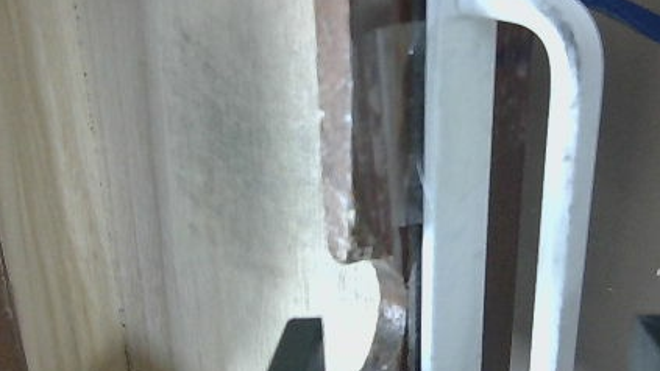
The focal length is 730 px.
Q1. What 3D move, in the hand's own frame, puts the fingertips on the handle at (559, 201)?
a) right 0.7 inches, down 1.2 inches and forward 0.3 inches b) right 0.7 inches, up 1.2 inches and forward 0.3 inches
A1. b)

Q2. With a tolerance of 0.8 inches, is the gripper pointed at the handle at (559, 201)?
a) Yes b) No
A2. b)

